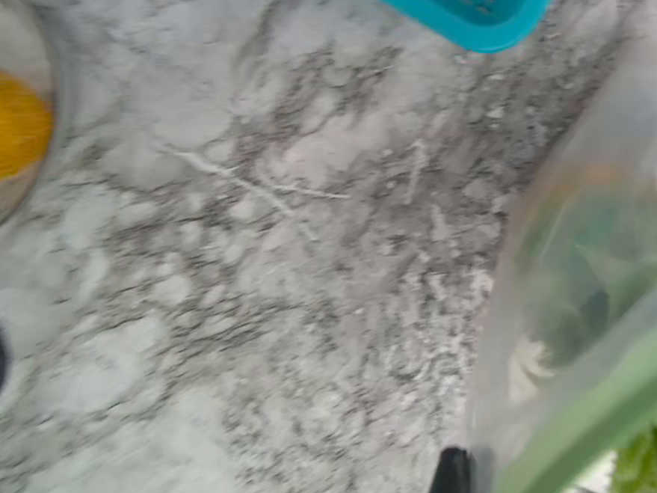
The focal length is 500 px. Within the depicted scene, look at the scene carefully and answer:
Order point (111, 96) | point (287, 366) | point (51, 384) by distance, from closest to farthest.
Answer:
point (287, 366), point (111, 96), point (51, 384)

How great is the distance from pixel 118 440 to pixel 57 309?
0.110 m

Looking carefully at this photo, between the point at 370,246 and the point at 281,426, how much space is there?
5.84 inches

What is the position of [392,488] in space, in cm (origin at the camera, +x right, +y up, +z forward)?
(5.3, -16.9, 39.8)

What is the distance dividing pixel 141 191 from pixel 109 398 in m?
0.156

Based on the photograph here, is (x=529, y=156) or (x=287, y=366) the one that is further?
(x=287, y=366)

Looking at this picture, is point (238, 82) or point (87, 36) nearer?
point (238, 82)

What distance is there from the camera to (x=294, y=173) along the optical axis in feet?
1.309

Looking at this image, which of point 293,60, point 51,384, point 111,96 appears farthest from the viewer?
point 51,384

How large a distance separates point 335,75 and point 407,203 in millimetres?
106

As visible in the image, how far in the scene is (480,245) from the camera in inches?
14.01

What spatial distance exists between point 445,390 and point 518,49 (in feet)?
0.794

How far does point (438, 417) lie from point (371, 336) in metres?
0.075

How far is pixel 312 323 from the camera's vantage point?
40.7 cm

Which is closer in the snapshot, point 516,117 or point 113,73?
point 516,117

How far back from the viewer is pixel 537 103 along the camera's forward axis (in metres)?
0.331

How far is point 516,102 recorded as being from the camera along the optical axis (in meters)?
0.336

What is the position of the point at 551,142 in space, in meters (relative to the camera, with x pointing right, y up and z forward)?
(0.161, 0.069, 0.330)

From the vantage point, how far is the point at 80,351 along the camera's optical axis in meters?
0.475

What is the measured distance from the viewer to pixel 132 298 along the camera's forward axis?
1.493 ft

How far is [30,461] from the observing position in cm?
49.8

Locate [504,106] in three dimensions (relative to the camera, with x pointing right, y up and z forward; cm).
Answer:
(12.8, 9.5, 33.9)

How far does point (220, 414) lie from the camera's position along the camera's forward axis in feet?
1.441
